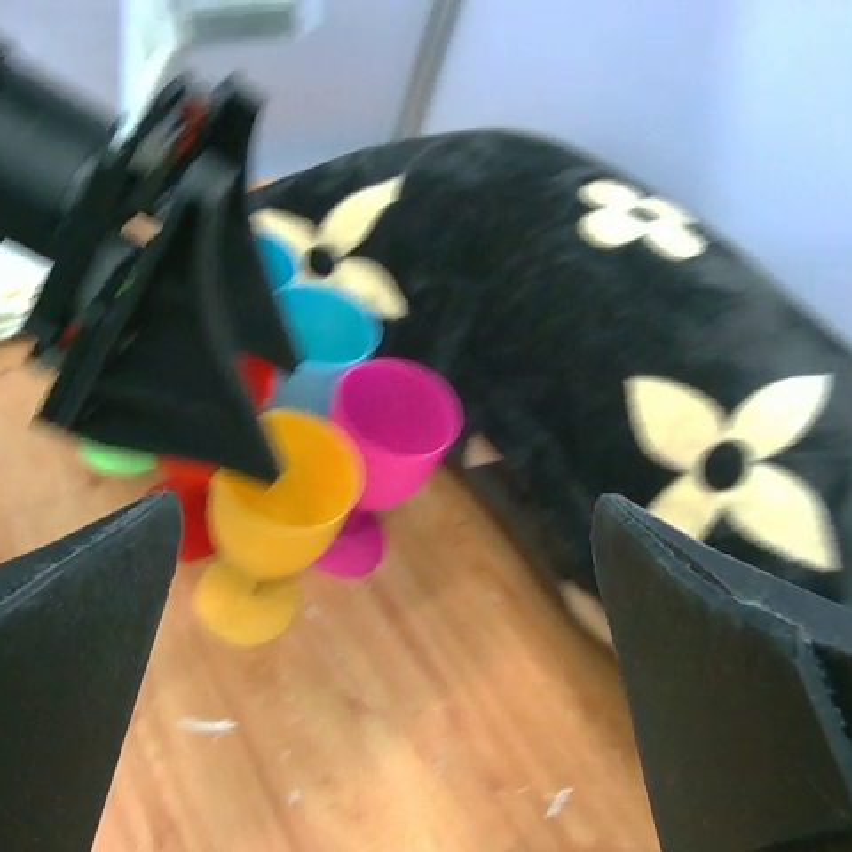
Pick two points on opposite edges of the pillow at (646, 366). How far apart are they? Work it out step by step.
Real size ≈ 28.4 cm
Edge pixels: (511, 525), (742, 255)
Size in pixels = √((742 - 511)² + (525 - 255)²) = 355 px
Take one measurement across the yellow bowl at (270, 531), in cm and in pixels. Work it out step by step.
Real size ≈ 10.3 cm
Edge pixels: (229, 565), (336, 428)
Size in pixels = √((336 - 229)² + (565 - 428)²) = 174 px
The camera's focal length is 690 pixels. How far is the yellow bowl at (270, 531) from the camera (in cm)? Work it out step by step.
Distance from the camera = focal length × real size / size in pixels = 690 × 10.3 / 174 = 40.8 cm
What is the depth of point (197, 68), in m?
0.744
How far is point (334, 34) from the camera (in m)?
0.812
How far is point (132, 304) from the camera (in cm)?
20.4
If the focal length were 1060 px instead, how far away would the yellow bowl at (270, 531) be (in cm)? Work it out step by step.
Distance from the camera = focal length × real size / size in pixels = 1060 × 10.3 / 174 = 62.7 cm
